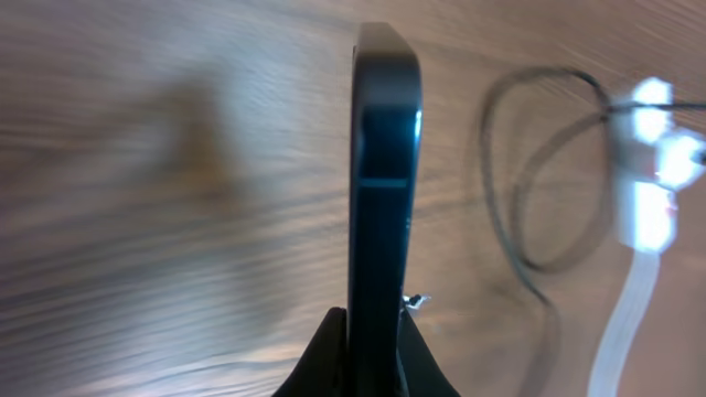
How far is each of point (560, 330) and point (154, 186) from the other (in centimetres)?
44.0

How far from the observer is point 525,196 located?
1.105 feet

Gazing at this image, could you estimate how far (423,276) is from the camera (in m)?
0.289

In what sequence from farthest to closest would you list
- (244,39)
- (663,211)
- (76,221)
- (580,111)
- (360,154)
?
(663,211) > (580,111) > (244,39) > (76,221) > (360,154)

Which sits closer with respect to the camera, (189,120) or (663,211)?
(189,120)

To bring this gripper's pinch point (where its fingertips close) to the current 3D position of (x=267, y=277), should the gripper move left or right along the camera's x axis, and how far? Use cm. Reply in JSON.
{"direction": "left", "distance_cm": 5.3}

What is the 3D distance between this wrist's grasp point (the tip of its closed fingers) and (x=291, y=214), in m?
0.138

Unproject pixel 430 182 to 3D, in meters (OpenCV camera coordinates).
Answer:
(0.059, -0.013, 0.276)

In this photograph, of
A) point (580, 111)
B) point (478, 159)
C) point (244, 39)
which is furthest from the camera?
point (580, 111)

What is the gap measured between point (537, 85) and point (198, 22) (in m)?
0.280

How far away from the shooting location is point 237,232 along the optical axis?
0.211 m

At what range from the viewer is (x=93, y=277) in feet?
0.587

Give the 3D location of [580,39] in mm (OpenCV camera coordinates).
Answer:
(217, -153, 339)

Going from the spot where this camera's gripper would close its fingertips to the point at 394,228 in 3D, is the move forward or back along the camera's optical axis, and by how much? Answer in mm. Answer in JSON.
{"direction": "back", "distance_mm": 39}

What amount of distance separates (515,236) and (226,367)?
270mm

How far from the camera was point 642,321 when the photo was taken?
523mm

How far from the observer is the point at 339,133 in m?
0.232

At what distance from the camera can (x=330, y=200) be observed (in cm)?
23.7

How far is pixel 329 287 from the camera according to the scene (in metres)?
0.247

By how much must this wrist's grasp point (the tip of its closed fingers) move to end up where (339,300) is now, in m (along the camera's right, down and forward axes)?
(-0.009, 0.038, 0.158)

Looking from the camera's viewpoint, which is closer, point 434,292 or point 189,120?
point 189,120

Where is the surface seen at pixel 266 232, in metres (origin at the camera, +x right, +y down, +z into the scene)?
(-0.053, 0.020, 0.219)

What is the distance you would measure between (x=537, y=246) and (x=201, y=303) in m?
0.314

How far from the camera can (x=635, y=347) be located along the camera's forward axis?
1.726 ft

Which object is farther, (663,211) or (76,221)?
(663,211)

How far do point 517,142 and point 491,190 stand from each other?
0.051m

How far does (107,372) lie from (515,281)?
1.090 feet
